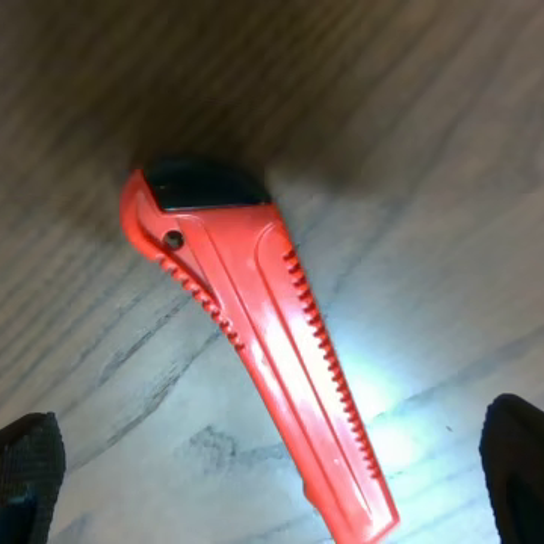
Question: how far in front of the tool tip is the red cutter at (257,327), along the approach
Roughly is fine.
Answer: 0.04 m forward.

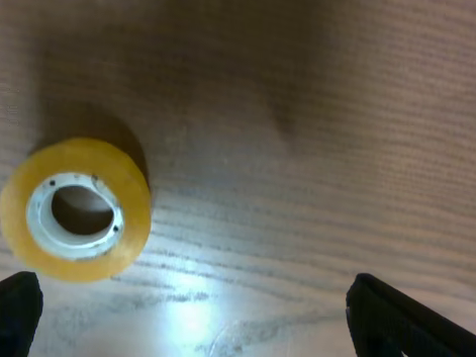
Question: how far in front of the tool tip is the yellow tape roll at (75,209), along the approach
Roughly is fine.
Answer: 0.05 m forward.

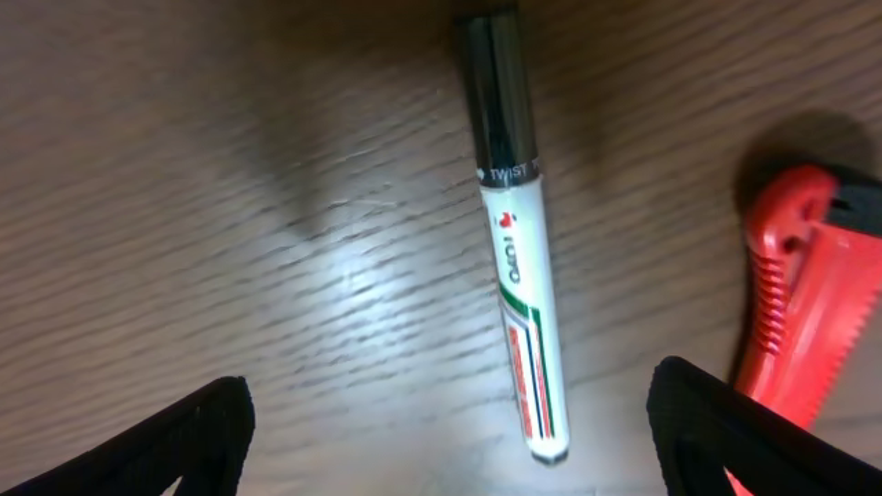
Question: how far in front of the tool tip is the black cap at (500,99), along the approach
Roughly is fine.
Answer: 0.03 m forward.

